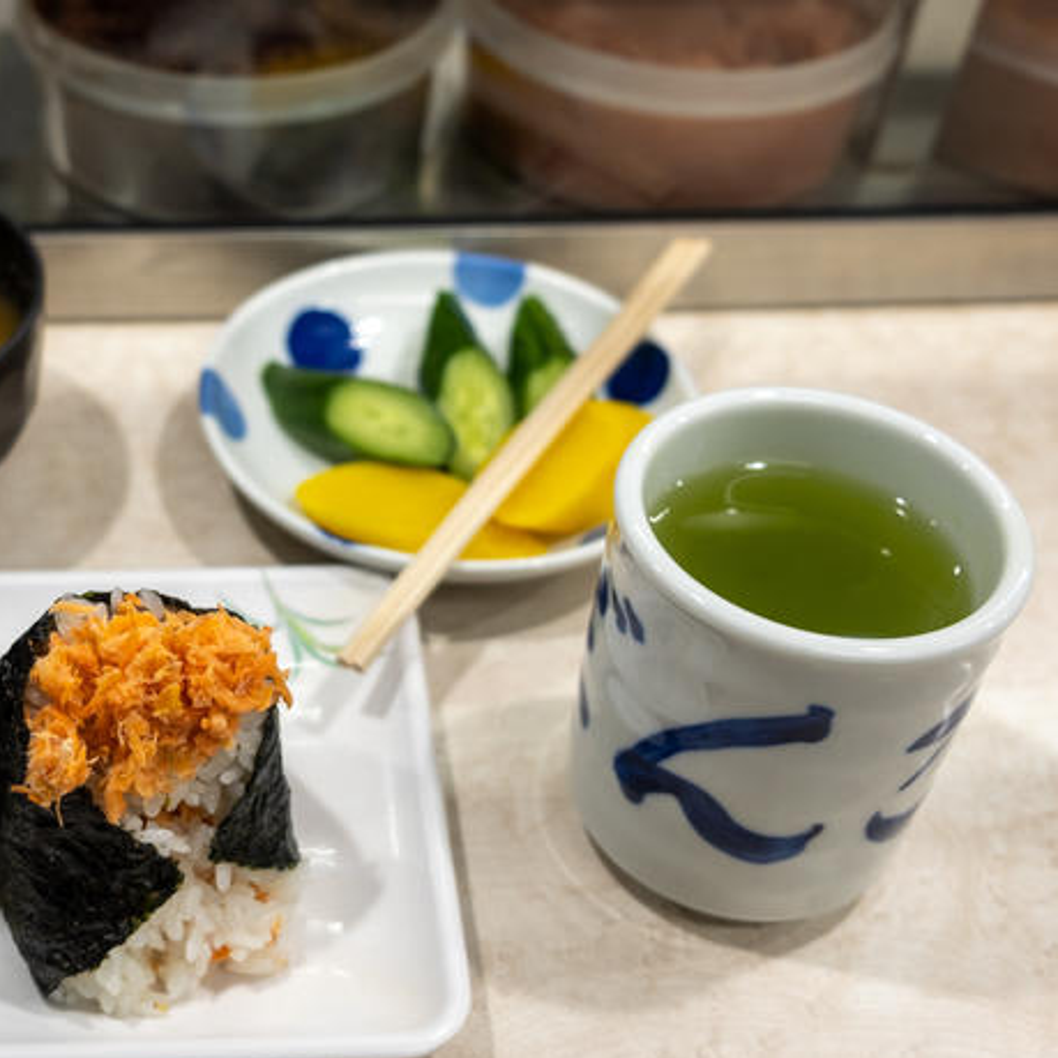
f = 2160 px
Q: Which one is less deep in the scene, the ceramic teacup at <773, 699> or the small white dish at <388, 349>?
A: The ceramic teacup, it seems.
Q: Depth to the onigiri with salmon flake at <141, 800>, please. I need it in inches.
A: That's 15.3 in.
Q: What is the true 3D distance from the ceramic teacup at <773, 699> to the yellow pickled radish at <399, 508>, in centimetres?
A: It's about 13.0 cm.
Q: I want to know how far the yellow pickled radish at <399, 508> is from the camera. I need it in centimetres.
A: The depth is 48.6 cm.
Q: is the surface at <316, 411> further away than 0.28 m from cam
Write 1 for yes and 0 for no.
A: 1
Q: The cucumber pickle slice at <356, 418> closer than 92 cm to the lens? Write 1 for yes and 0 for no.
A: 1
